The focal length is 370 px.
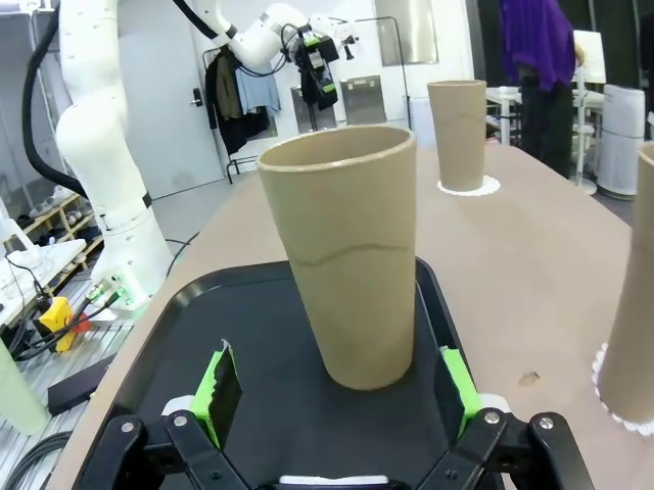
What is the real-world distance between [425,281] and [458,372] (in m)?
0.21

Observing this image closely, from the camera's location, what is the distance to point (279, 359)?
0.905ft

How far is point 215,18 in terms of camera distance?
2.082ft

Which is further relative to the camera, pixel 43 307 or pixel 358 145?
pixel 43 307

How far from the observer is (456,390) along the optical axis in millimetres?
107

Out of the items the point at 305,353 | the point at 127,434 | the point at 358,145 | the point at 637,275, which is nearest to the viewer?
the point at 127,434

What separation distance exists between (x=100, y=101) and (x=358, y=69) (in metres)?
3.38

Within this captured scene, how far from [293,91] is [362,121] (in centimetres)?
77.3

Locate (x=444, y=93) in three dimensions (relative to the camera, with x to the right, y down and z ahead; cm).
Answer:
(14.6, -21.6, 44.6)

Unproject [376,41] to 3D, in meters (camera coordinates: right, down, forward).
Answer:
(0.424, -2.124, 3.240)

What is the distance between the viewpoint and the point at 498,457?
0.281 ft

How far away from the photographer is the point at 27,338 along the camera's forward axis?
52.6 cm

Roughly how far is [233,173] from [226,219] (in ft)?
11.40

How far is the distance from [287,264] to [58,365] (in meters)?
0.51

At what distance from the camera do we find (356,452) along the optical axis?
0.645ft

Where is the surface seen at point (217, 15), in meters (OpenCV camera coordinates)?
(-0.243, -0.501, 0.636)

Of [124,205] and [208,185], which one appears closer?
[124,205]

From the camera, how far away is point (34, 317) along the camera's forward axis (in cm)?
52.1

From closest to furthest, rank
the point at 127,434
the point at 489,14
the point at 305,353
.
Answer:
the point at 127,434
the point at 305,353
the point at 489,14

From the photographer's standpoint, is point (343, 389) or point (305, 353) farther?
point (305, 353)

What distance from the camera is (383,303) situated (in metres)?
0.20

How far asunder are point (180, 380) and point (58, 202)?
9.617 feet

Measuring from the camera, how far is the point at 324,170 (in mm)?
155
